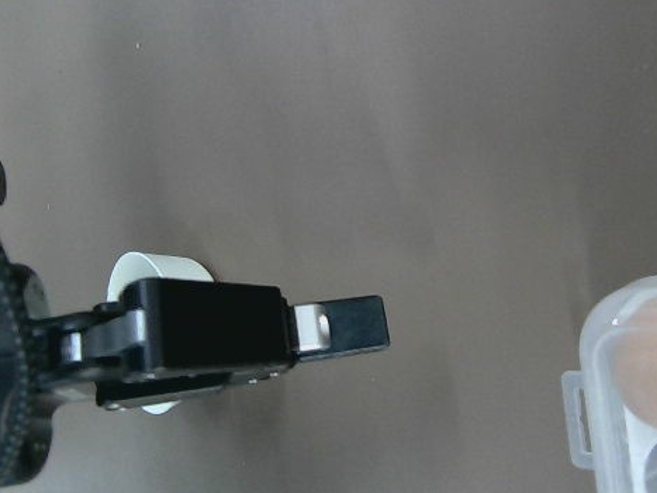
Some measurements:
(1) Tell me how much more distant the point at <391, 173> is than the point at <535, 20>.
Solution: From the viewpoint, the point at <391, 173> is farther than the point at <535, 20> by approximately 7.4 cm.
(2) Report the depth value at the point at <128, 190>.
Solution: Seen from the camera, the point at <128, 190> lies at a depth of 58.6 cm.
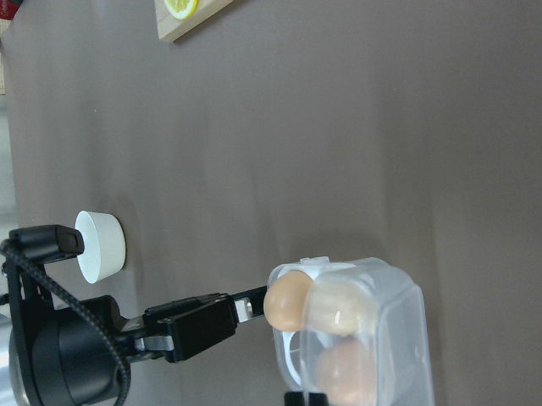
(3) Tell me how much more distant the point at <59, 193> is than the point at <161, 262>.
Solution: From the viewpoint, the point at <59, 193> is farther than the point at <161, 262> by approximately 35.0 cm.
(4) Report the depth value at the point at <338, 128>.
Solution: Seen from the camera, the point at <338, 128> lies at a depth of 30.1 cm.
